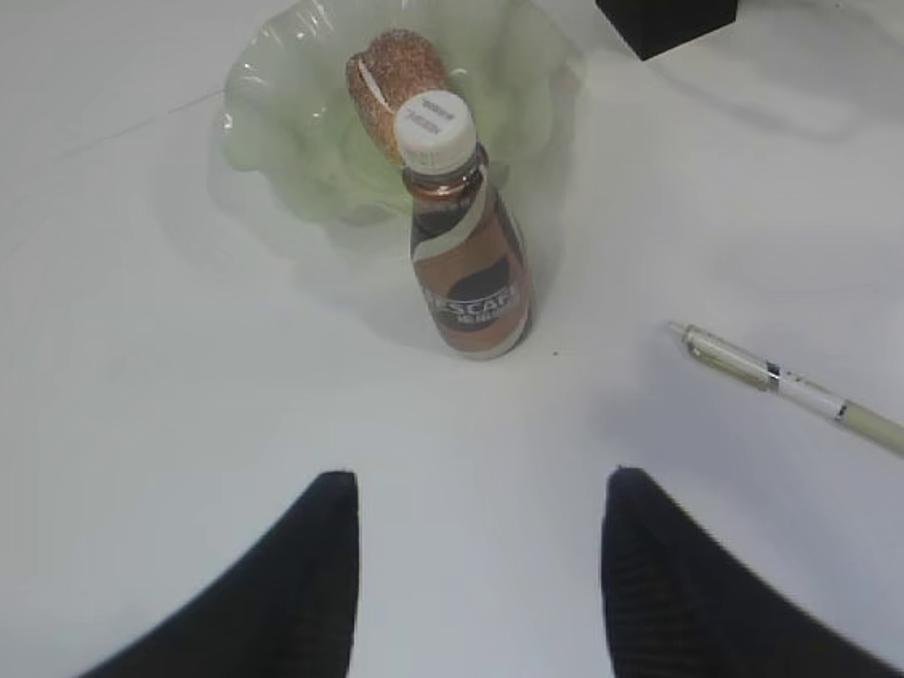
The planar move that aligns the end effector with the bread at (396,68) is 5 centimeters to the left and 4 centimeters up.
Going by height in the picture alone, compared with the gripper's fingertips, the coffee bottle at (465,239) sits higher.
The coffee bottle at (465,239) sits 24 centimeters from the gripper's fingertips.
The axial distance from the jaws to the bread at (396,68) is 40 centimeters.
